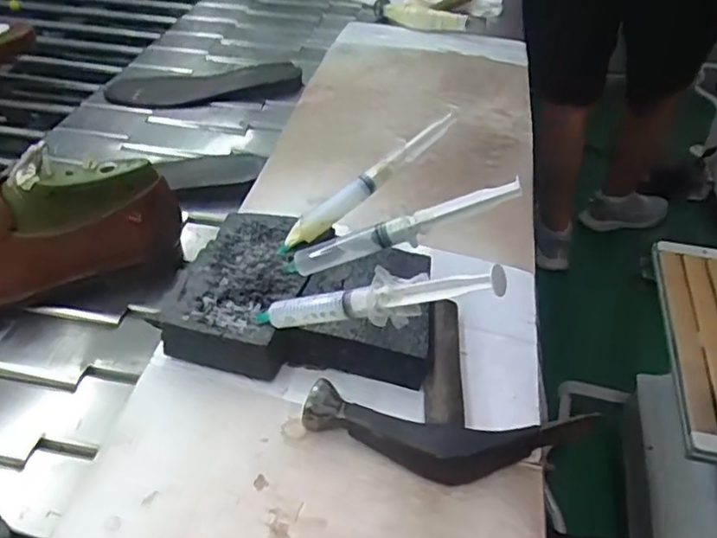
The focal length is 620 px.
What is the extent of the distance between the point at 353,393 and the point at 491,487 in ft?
0.332

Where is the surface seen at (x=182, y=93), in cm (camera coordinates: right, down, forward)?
(-23.2, -23.2, 82.2)

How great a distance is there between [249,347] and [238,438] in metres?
0.054

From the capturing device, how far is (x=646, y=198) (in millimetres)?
1792

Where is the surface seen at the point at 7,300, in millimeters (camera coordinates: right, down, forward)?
(-276, 25, 489)

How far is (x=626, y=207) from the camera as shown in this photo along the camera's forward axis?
1747mm

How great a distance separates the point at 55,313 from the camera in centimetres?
51.5

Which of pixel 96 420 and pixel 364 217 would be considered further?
pixel 364 217

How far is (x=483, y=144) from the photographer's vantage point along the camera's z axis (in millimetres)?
622

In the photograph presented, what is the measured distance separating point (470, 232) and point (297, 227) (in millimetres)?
158

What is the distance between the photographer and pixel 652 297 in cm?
158.2

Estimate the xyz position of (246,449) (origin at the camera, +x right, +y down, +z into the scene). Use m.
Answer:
(-0.064, 0.104, 0.358)

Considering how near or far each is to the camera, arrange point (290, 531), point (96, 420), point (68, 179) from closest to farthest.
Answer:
point (290, 531) < point (96, 420) < point (68, 179)

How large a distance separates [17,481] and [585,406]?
104.1cm

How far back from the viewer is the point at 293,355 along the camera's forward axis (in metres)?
0.398

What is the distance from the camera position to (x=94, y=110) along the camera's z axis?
0.775 m

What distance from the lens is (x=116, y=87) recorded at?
80.1 cm

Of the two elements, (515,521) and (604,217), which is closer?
(515,521)

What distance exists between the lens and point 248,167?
645 millimetres

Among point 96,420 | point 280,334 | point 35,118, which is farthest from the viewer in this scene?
point 35,118

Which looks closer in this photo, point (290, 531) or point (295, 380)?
point (290, 531)

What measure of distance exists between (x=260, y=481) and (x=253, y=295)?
0.395 feet

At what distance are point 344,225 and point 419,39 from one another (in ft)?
1.421
